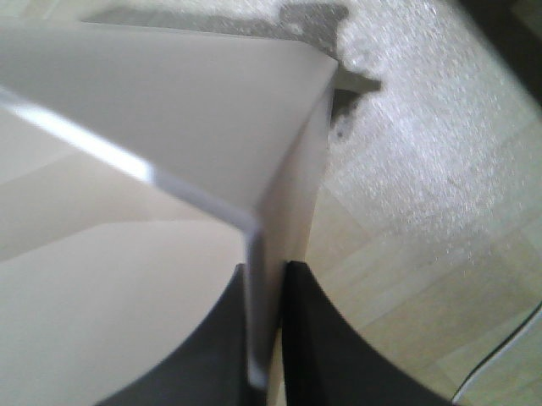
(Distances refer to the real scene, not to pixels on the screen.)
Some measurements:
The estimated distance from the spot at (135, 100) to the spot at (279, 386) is 0.09 m.
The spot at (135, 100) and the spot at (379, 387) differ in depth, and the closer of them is the spot at (379, 387).
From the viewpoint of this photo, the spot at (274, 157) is 0.09 m away.
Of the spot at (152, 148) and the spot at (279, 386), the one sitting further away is the spot at (279, 386).
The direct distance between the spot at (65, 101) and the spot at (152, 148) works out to 0.02 m.
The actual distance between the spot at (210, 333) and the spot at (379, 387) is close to 0.03 m.
